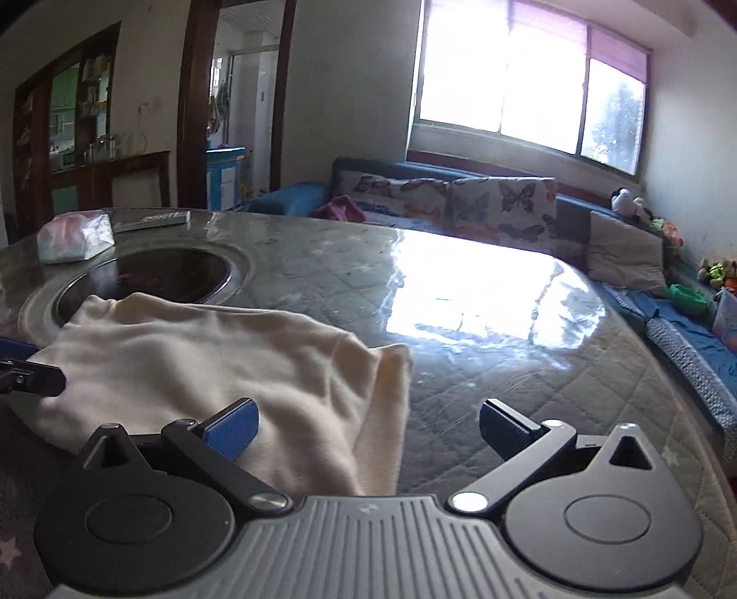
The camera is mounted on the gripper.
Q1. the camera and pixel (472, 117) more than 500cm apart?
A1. no

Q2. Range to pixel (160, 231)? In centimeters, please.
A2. 50.3cm

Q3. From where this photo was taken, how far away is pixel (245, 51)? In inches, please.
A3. 112.6in

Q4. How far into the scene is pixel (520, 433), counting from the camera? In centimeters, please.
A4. 9.6cm

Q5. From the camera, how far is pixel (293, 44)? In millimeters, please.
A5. 1534mm

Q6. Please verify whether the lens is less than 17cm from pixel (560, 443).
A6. yes

